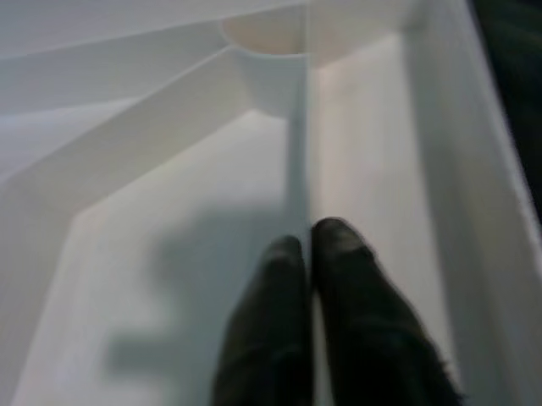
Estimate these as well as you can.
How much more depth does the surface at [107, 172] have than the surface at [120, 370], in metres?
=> 0.037
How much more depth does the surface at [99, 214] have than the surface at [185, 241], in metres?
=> 0.026
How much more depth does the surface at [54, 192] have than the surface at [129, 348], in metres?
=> 0.036
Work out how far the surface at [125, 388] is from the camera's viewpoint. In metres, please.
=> 0.130
